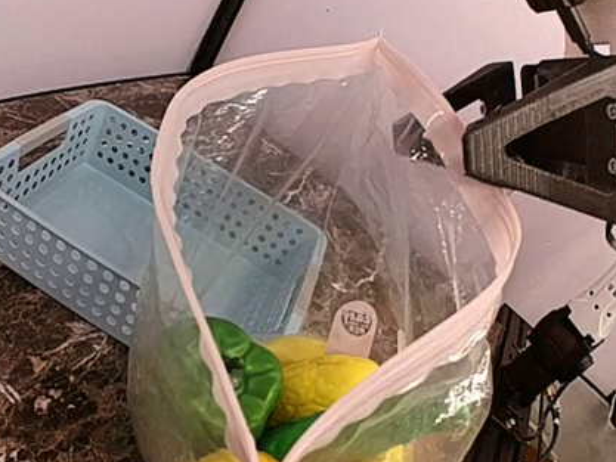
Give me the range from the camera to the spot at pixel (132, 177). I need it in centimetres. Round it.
54

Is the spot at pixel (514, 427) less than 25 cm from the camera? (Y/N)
N

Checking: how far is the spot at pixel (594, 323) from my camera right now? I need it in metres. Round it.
0.54

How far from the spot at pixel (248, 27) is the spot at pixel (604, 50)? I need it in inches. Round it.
32

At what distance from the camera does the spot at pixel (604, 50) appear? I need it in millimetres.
190

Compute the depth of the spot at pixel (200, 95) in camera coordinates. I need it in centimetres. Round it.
18

